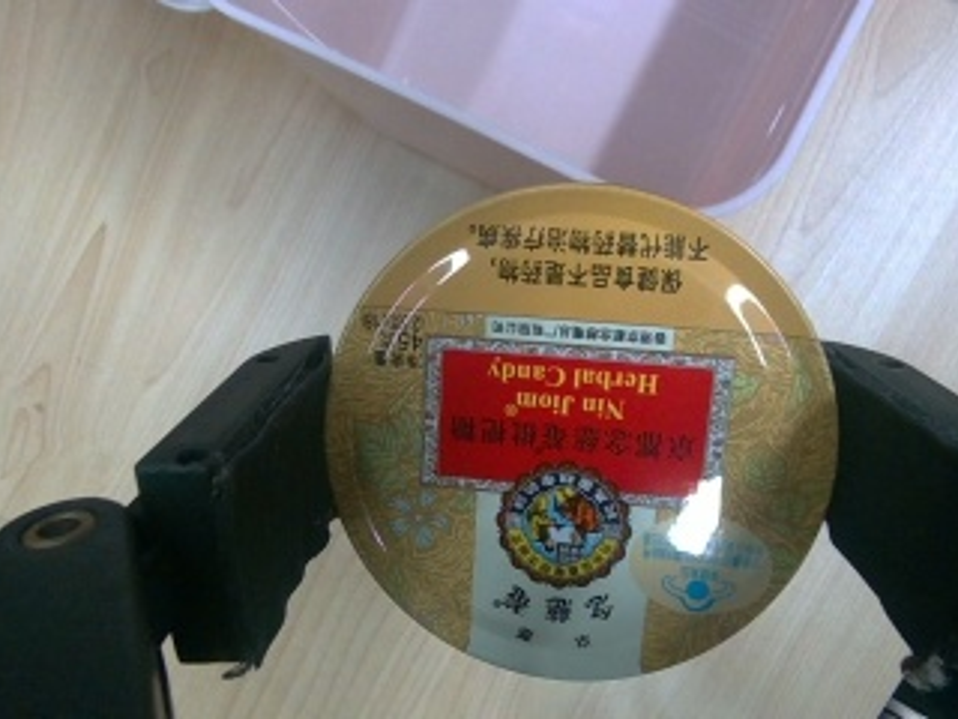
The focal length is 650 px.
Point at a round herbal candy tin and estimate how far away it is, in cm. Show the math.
Location: (582, 402)
Edges: (330, 432), (833, 432)
Size in pixels = 833 - 330 = 503 px
Physical size ~ 6.7 cm
Depth = focal length * physical size / size in pixels = 650 * 6.7 / 503 = 8.7 cm
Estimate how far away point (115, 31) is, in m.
0.291
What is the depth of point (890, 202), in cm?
25.8
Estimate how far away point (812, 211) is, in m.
0.262
